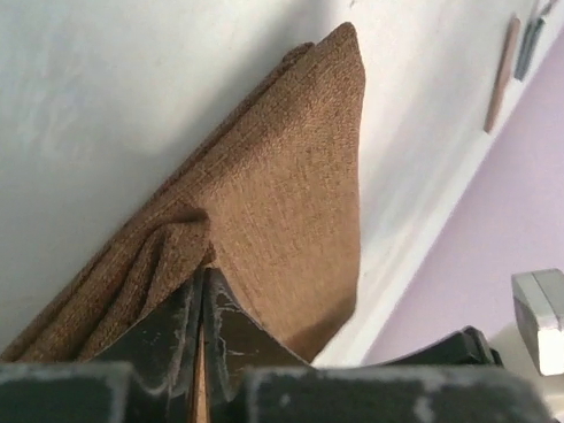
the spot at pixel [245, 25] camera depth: 12.0cm
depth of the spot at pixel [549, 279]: 27.9cm
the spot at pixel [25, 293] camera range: 10.0cm
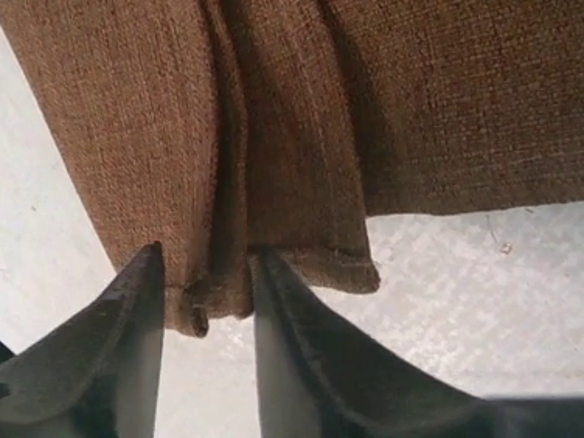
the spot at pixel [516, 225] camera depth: 15.0cm
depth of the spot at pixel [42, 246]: 24.0cm
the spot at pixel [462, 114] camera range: 12.7cm
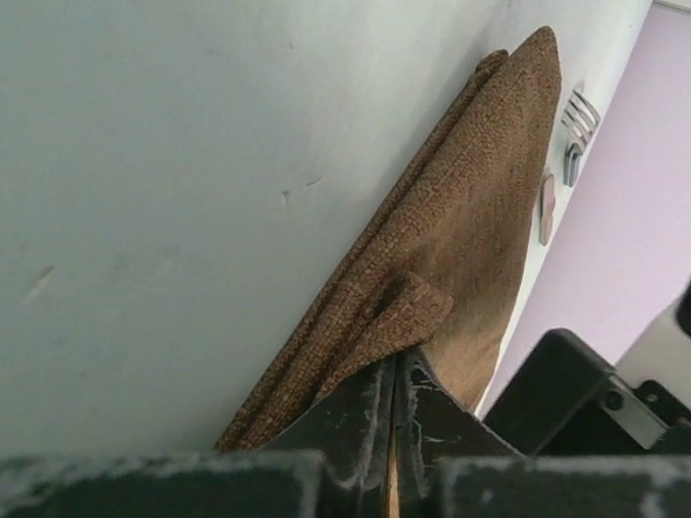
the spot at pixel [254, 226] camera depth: 8.6cm
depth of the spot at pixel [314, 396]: 11.7cm
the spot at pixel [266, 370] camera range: 11.0cm
